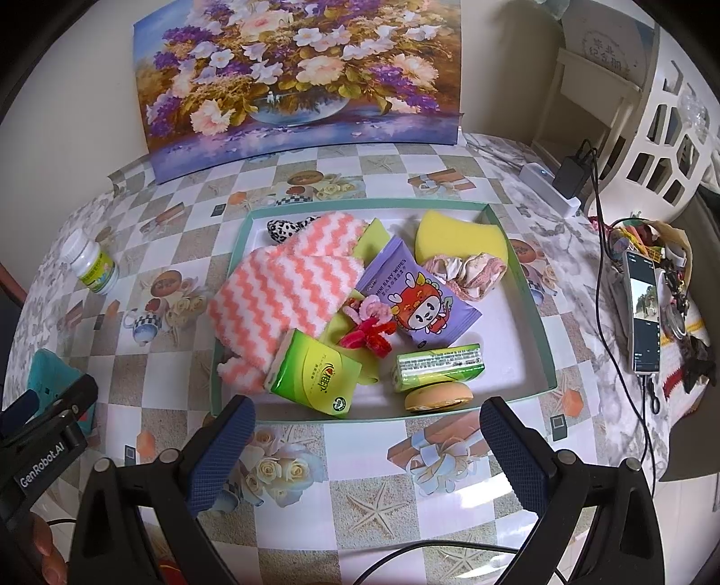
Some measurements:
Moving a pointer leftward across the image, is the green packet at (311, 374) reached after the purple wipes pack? Yes.
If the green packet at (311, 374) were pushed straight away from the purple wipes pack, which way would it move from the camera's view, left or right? Left.
